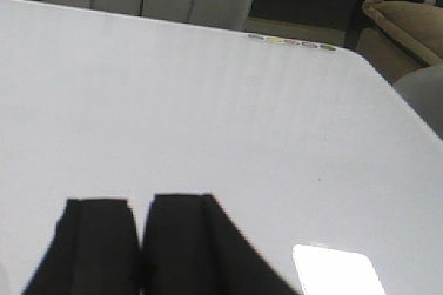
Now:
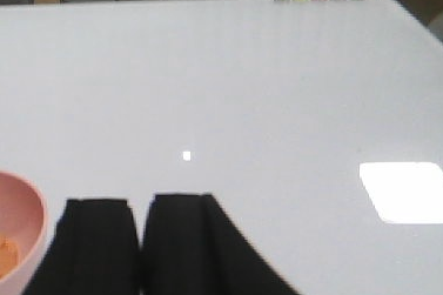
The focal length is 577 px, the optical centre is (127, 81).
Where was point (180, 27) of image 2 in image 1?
[154, 42]
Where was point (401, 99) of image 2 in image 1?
[363, 141]
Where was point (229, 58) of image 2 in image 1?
[200, 76]
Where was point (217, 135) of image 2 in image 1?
[180, 142]
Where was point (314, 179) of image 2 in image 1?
[272, 197]
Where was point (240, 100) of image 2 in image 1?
[206, 115]
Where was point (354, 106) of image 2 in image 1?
[317, 139]
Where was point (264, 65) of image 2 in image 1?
[234, 89]
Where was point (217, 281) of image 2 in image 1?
on the gripper
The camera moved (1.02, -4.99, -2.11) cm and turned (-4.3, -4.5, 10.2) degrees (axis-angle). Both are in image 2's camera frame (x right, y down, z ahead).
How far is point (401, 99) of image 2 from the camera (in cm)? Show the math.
Match in image 1: (363, 141)
Lens distortion: small
Corrected for the turn = (363, 141) rotated by (4.3, 4.5, -10.2) degrees = (420, 51)
Parallax in y = 51 - 99 = -48 px
Pixels from centre = 51 - 81 = -30 px
Depth = (focal length * move down - pixels from centre * move ahead) / parallax = (577 * (-4.99) - (-30) * (-2.11)) / (-48) = (-2879.23 - 63.3) / (-48) = -2942.53 / (-48) = 61.3 cm
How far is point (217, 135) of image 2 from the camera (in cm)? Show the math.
Match in image 1: (180, 142)
Lens distortion: small
Corrected for the turn = (180, 142) rotated by (4.3, 4.5, -10.2) degrees = (232, 85)
Parallax in y = 85 - 135 = -50 px
Pixels from centre = 85 - 81 = 4 px
Depth = (focal length * move down - pixels from centre * move ahead) / parallax = (577 * (-4.99) - 4 * (-2.11)) / (-50) = (-2879.23 - (-8.44)) / (-50) = -2870.79 / (-50) = 57.4 cm
